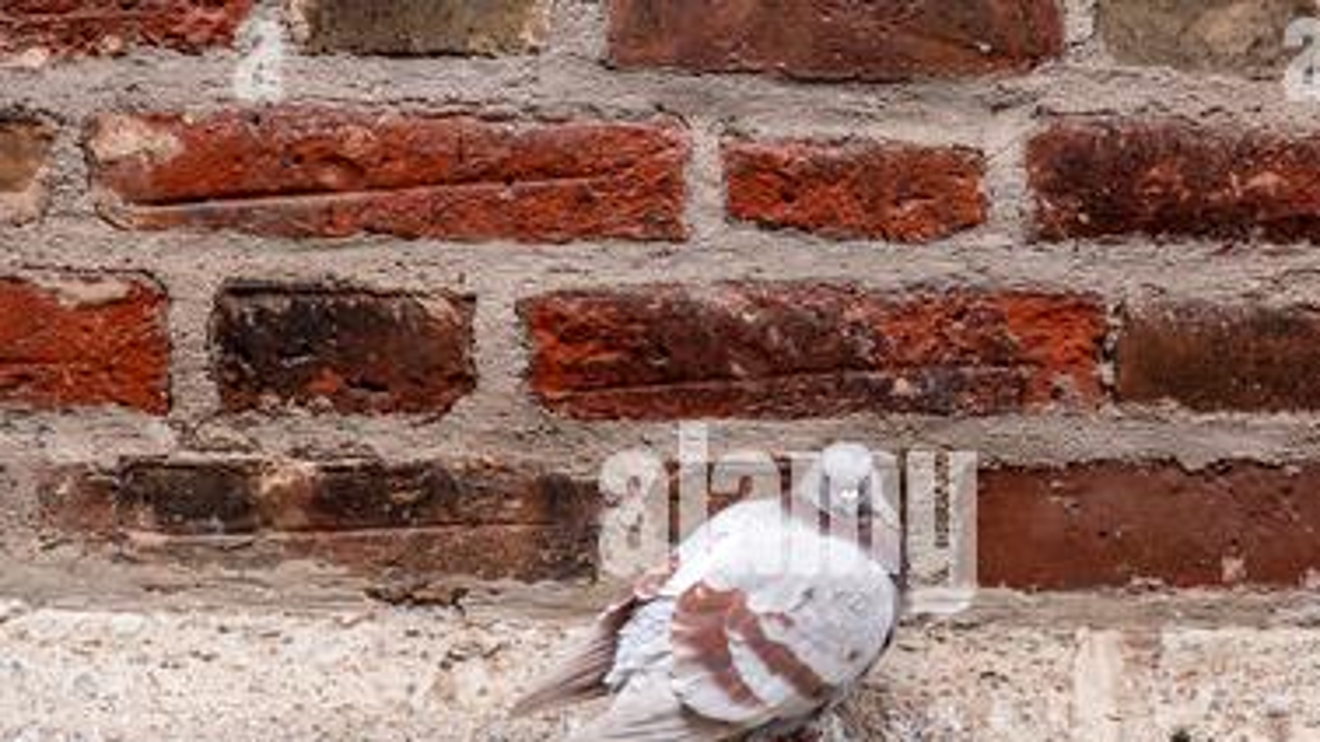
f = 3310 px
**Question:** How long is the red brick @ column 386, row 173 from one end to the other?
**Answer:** 0.8 feet

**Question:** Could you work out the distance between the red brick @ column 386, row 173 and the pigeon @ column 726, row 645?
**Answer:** 0.8 feet

